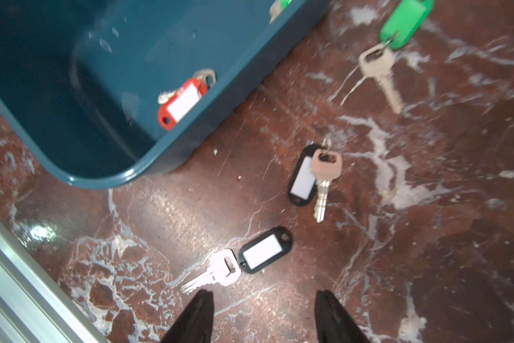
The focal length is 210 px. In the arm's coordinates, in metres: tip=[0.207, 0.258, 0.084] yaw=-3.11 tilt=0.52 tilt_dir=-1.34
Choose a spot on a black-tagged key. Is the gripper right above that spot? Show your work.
Black-tagged key: at (271, 245)
Where the gripper would land: (275, 248)
Gap right in the picture ≈ -0.003 m
Gap up in the picture ≈ 0.002 m
Picture right, in the arm's axes = (cos(yaw), sin(yaw)) = (cos(-3.11), sin(-3.11)) = (-1.000, -0.032)
Picture up, in the arm's axes = (-sin(yaw), cos(yaw)) = (0.032, -1.000)
Move = gap right × picture right + gap up × picture up = -0.003 × (-1.000, -0.032) + 0.002 × (0.032, -1.000) = (0.003, -0.002) m
New position = tip + move = (0.207, 0.258) + (0.003, -0.002) = (0.210, 0.256) m
Distance to move = √(0.003² + (-0.002)²) = 0.004 m
Lined up (within 0.02 m)? 0.004 < 0.02, so yes
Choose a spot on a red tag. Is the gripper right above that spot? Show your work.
Red tag: at (175, 108)
Where the gripper would land: (275, 248)
Gap right in the picture ≈ -0.083 m
Gap up in the picture ≈ 0.106 m
Picture right, in the arm's axes = (cos(yaw), sin(yaw)) = (cos(-3.11), sin(-3.11)) = (-1.000, -0.032)
Picture up, in the arm's axes = (-sin(yaw), cos(yaw)) = (0.032, -1.000)
Move = gap right × picture right + gap up × picture up = -0.083 × (-1.000, -0.032) + 0.106 × (0.032, -1.000) = (0.086, -0.103) m
New position = tip + move = (0.207, 0.258) + (0.086, -0.103) = (0.293, 0.155) m
Distance to move = √(0.086² + (-0.103)²) = 0.134 m
Lined up (within 0.02 m)? 0.134 ≥ 0.02, so no
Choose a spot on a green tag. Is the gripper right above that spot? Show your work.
Green tag: at (415, 6)
Where the gripper would land: (275, 248)
Gap right in the picture ≈ 0.109 m
Gap up in the picture ≈ 0.176 m
Picture right, in the arm's axes = (cos(yaw), sin(yaw)) = (cos(-3.11), sin(-3.11)) = (-1.000, -0.032)
Picture up, in the arm's axes = (-sin(yaw), cos(yaw)) = (0.032, -1.000)
Move = gap right × picture right + gap up × picture up = 0.109 × (-1.000, -0.032) + 0.176 × (0.032, -1.000) = (-0.103, -0.179) m
New position = tip + move = (0.207, 0.258) + (-0.103, -0.179) = (0.104, 0.079) m
Distance to move = √((-0.103)² + (-0.179)²) = 0.207 m
Lined up (within 0.02 m)? 0.207 ≥ 0.02, so no
